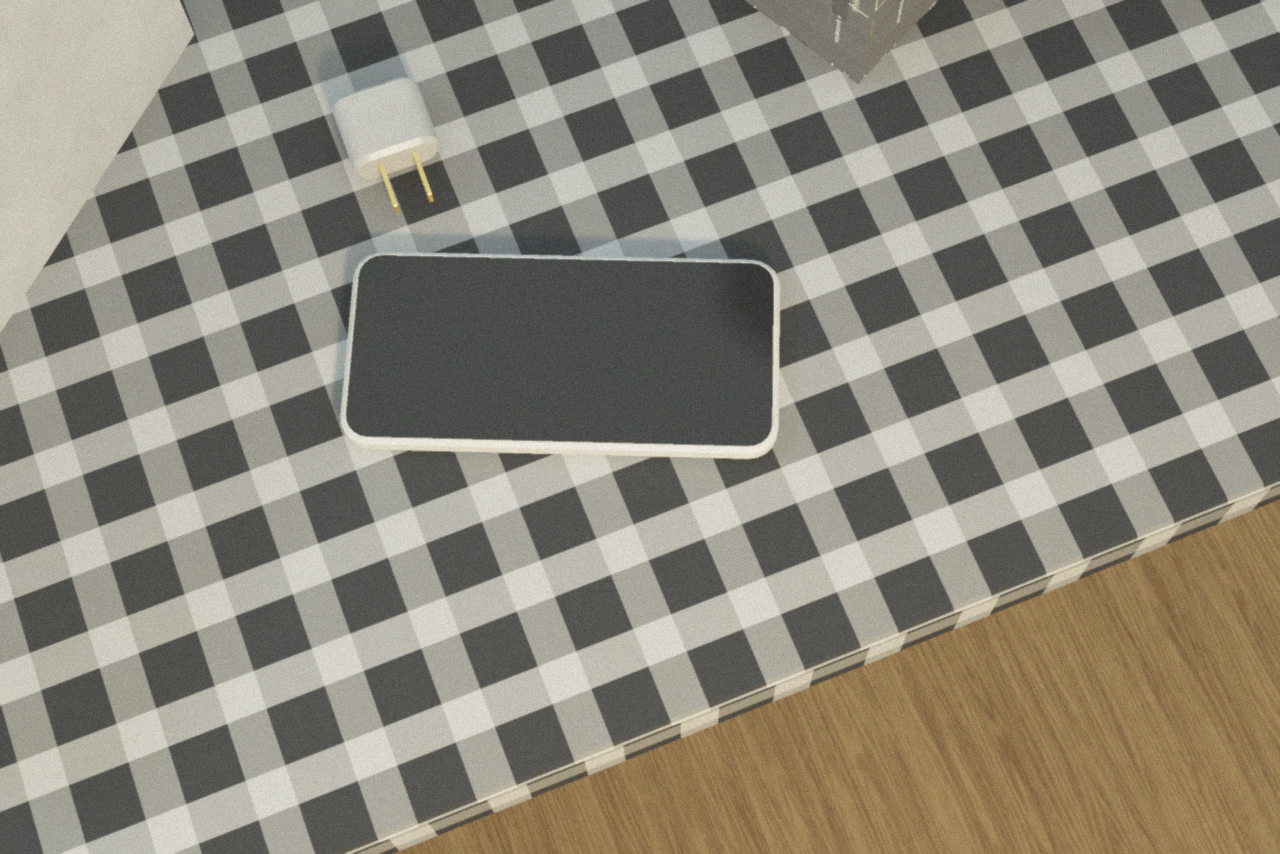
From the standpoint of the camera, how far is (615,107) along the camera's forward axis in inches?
28.63

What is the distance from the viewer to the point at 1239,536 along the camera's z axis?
1.480 meters

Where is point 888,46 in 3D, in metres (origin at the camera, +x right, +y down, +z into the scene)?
(0.091, -0.139, 0.727)

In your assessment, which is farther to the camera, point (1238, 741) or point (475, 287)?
point (1238, 741)

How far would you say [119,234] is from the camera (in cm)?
71.4

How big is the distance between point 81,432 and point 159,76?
0.139 m

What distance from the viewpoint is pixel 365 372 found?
684mm

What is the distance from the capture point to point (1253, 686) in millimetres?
1440

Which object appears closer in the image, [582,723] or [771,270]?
[582,723]

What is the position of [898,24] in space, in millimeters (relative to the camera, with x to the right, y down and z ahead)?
(93, -145, 719)

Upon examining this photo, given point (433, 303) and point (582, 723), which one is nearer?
point (582, 723)

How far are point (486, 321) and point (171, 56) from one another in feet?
0.530

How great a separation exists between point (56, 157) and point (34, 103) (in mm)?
31

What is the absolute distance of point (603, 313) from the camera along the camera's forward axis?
69.0 cm

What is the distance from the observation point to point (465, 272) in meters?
0.696

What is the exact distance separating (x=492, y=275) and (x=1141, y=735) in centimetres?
88.5

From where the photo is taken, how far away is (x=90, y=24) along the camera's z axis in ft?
2.199
